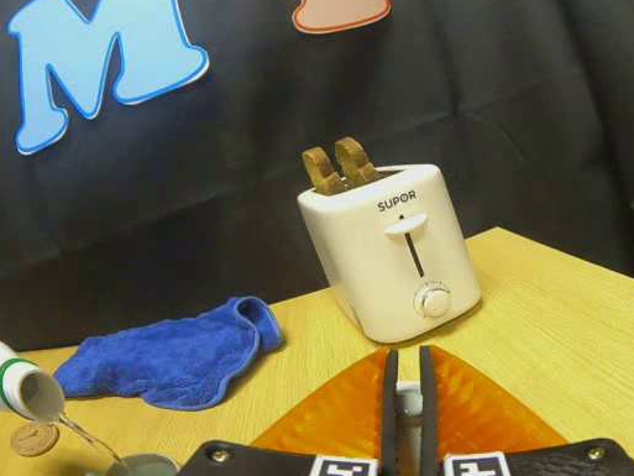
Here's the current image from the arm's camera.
Is the toaster at column 392, row 251 nearer to the point the photo was taken from than point column 195, row 37?
Yep
Let me know the depth of point column 194, row 183.
~53.6 centimetres
Is the separation between point column 335, row 239 and the camera under 20 centimetres?
Nope
How far does point column 399, row 265 lie from the point of view of this shot?
~31.7 centimetres
Which sits in front relative to the camera, point column 575, row 374 or point column 566, row 115?
Point column 575, row 374
Estimate the true distance between the toaster at column 392, row 251 and point column 575, row 374.
~17.6 centimetres
